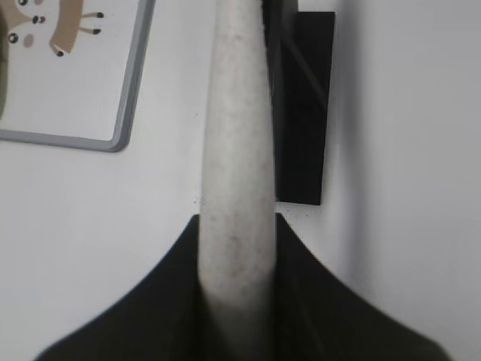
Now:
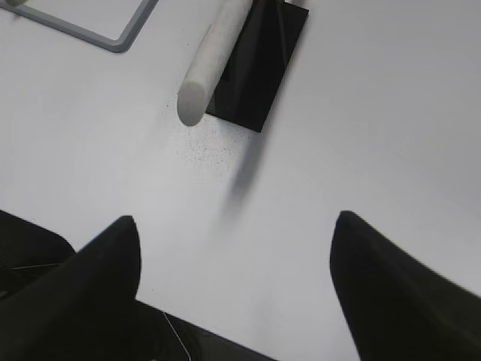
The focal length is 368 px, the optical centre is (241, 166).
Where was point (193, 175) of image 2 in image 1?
hidden
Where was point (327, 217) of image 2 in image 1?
[439, 299]
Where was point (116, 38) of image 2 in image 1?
[110, 138]
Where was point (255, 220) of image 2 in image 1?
hidden
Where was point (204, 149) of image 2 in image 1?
hidden
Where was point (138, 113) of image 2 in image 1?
[163, 223]
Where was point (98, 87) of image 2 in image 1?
[109, 203]
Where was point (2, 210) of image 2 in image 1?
out of view
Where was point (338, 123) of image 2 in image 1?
[418, 162]
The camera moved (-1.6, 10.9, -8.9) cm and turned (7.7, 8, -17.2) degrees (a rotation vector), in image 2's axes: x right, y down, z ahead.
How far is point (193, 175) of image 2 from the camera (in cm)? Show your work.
In image 1: hidden, so can't triangulate
Depth ≈ 34.9 cm
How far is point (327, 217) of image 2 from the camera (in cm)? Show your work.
In image 1: (439, 299)
Lens distortion: small
With the camera's turn undone = (439, 299) rotated by (-7.7, -8, 17.2) degrees = (334, 395)
Shift in y = 395 - 217 = 178 px
Pixels from centre = 395 - 166 = 229 px
Depth = (focal length · move down - pixels from centre · move ahead) / shift = (368 · 10.9 - 229 · (-8.9)) / 178 = (4011.2 - (-2038.1)) / 178 = 6049.3 / 178 = 34.0 cm
